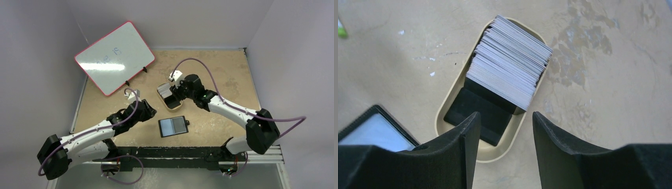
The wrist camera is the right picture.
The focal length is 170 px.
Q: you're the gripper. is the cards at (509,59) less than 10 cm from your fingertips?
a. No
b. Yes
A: b. Yes
